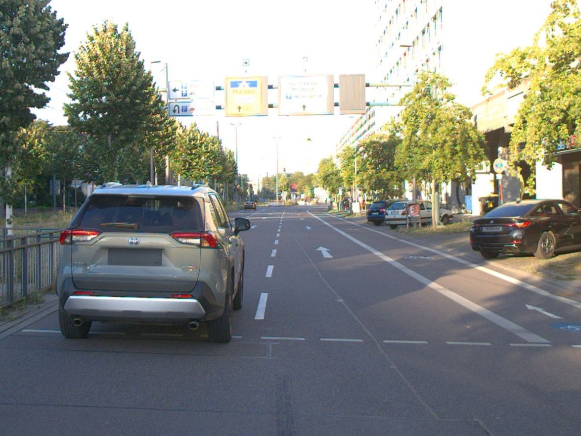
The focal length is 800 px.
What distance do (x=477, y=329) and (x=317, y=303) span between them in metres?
3.03

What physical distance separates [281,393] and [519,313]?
6382mm

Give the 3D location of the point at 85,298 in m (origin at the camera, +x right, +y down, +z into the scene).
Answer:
(-1.91, 0.72, 7.34)

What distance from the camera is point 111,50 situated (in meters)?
27.2

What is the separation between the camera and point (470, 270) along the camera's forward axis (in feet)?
64.1

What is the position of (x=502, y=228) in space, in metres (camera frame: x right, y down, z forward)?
(5.38, 0.24, 20.85)

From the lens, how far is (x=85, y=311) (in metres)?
7.32

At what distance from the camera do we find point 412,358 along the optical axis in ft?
27.9

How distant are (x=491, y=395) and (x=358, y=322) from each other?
4.15 m

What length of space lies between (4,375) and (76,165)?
238ft

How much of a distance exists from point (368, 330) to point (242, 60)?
31.5 meters

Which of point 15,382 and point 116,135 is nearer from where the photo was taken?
point 15,382

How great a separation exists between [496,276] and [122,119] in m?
14.2

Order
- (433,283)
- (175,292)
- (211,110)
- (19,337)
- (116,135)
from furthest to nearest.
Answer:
(211,110) > (116,135) > (433,283) > (19,337) > (175,292)

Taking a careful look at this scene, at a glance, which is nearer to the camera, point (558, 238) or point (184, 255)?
point (184, 255)

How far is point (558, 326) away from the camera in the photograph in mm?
10870

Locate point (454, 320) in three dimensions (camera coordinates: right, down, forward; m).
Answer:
(2.27, 1.35, 11.35)

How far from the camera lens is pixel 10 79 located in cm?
1599

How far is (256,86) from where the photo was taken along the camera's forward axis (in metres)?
40.0

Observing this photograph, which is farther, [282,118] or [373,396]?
[282,118]

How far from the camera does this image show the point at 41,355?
8.13 metres

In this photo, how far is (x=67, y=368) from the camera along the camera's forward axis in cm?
750

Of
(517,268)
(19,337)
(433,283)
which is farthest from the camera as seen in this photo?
(517,268)
